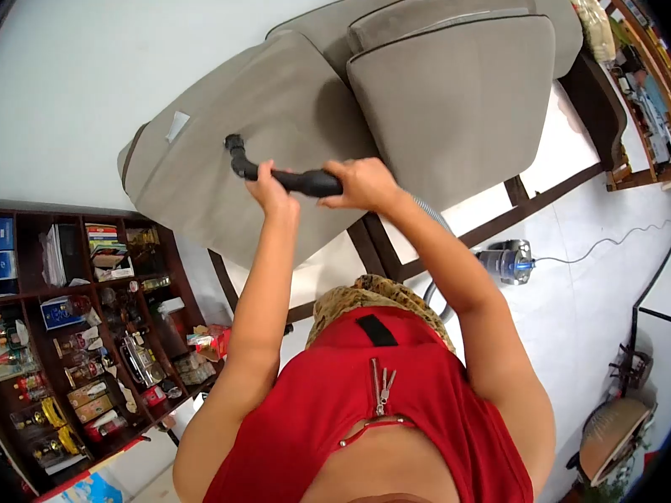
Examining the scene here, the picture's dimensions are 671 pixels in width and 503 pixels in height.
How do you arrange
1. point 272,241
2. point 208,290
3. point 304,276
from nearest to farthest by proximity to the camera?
point 272,241 → point 304,276 → point 208,290

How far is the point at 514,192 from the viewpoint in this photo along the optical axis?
3.326 feet

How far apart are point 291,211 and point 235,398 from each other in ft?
0.959

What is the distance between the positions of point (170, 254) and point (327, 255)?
1204 mm

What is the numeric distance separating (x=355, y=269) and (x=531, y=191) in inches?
38.62

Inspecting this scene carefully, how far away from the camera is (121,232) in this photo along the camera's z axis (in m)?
1.129

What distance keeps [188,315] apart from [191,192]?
1143 mm

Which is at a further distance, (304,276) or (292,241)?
(304,276)

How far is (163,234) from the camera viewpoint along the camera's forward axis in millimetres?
1552

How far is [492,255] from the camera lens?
111.4 cm

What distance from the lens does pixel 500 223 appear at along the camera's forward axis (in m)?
1.079

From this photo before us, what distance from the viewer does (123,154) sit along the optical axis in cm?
72.9

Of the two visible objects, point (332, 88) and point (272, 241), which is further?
point (332, 88)

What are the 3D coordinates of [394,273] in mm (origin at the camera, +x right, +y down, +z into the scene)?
(258, 97, 1115)

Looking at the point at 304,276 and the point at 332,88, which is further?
the point at 304,276

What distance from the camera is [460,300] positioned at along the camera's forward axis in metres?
0.352

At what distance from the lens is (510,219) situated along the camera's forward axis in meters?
1.064

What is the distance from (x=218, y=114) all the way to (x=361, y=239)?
0.783m

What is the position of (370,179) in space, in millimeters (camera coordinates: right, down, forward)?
(56, -113, 393)

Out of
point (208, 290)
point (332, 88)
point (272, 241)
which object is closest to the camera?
point (272, 241)

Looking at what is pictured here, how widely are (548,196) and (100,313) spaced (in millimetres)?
2308

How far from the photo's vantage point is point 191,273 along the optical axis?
1555 mm

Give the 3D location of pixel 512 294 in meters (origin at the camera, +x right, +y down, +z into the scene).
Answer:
(1.228, 0.315, 1.461)
